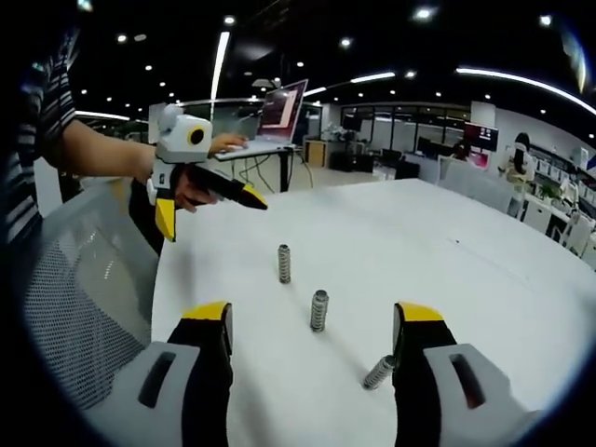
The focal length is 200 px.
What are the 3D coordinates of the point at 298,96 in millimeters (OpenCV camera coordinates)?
(-23, -427, 576)

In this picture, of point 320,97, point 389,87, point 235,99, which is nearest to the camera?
point 389,87

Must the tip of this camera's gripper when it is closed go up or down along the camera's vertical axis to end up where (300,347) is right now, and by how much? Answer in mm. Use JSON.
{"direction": "down", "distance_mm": 68}

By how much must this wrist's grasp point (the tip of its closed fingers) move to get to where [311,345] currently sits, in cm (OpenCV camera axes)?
(0.2, 6.7, 5.0)

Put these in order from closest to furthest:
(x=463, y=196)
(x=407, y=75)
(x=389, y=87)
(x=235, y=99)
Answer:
(x=463, y=196) < (x=407, y=75) < (x=389, y=87) < (x=235, y=99)

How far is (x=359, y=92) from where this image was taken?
485.3cm

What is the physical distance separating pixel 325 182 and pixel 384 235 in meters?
3.676

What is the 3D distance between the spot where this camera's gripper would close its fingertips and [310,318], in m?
0.099

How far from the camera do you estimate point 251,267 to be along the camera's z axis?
0.294 metres

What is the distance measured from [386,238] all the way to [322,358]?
29.3 centimetres

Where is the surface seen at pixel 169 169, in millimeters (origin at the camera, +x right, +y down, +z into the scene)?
(-177, -69, 208)

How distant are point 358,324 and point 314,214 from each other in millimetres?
327

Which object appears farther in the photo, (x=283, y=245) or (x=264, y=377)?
(x=283, y=245)

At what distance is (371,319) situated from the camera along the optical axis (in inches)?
8.10

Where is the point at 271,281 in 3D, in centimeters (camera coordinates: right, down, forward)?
(-4.8, 8.5, 26.8)

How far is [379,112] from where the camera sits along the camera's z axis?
15.848 feet

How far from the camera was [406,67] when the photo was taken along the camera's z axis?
284.6 cm

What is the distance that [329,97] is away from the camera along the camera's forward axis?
5215 mm

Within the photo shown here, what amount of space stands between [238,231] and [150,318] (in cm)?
25.6

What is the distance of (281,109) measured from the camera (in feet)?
2.182

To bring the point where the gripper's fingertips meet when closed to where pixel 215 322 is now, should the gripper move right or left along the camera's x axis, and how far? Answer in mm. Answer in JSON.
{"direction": "left", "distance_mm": 49}

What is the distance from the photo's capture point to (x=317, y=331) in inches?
7.64

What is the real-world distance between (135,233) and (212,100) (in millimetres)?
6068

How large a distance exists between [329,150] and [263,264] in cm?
516.1

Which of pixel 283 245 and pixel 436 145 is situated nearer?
pixel 283 245

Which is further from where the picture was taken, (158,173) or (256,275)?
(256,275)

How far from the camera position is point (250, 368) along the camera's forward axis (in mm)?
146
